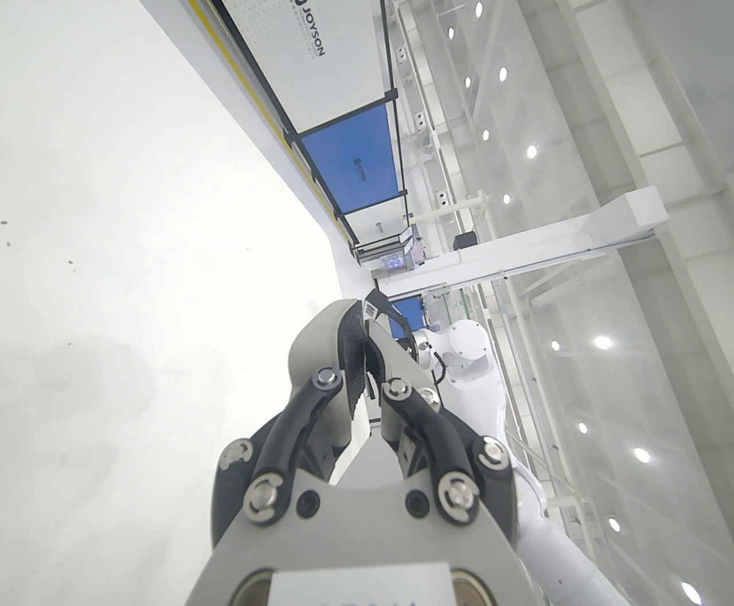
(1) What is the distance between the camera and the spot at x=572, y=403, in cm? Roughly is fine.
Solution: It's 372 cm away.
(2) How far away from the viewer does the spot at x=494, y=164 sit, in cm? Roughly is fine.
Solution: Depth: 424 cm.
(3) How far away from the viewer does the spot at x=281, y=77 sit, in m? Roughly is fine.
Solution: Depth: 1.65 m.
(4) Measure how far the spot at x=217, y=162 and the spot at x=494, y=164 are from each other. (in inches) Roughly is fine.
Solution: It's about 202 in.
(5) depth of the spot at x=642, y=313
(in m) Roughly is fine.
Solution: About 2.60 m from the camera.
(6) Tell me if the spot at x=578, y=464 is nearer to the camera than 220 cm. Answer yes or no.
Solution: no
